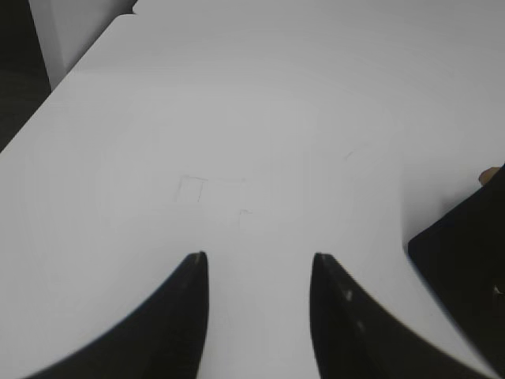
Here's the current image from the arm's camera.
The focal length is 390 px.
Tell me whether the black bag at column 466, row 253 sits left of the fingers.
No
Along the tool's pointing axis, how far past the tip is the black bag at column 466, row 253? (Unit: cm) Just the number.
18.5
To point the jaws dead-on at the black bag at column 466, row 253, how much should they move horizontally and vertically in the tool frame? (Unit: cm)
right 17.4; down 10.0
